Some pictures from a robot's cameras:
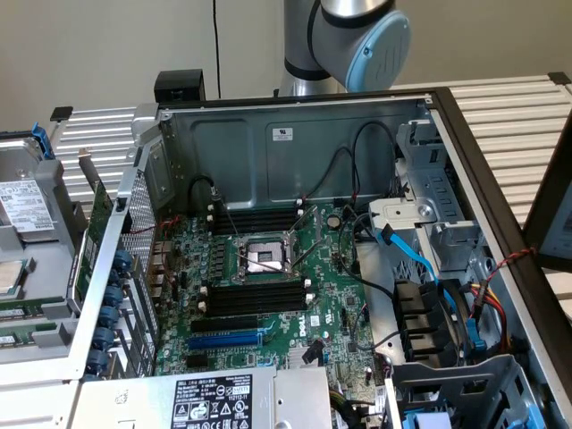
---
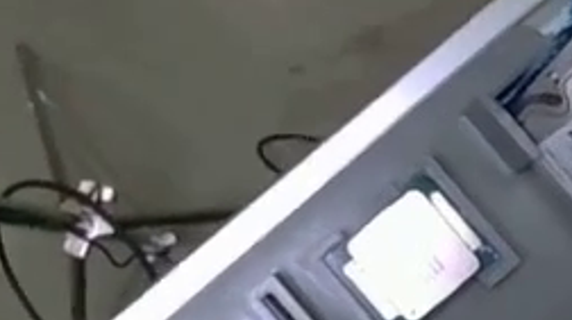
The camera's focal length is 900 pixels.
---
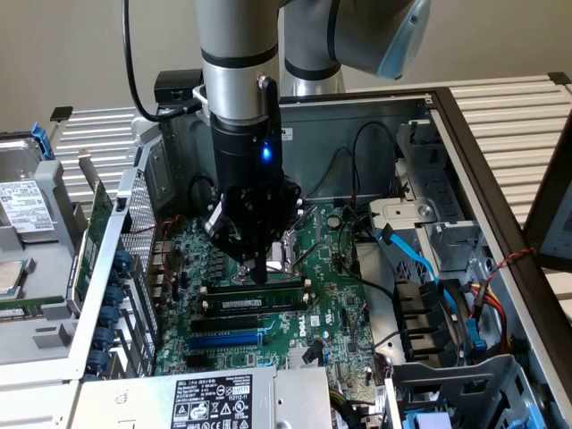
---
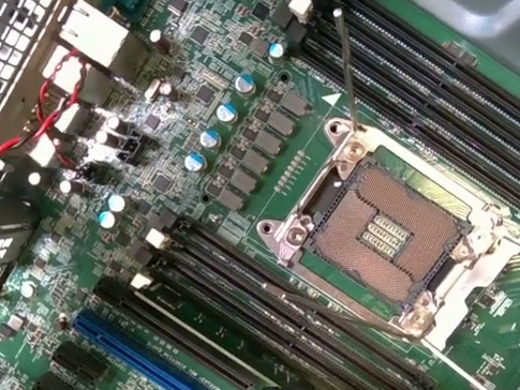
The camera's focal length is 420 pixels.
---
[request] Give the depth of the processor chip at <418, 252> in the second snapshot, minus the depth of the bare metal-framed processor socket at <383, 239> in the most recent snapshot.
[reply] 15.8cm
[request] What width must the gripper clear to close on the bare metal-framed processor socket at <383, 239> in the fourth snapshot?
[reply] 8.6cm
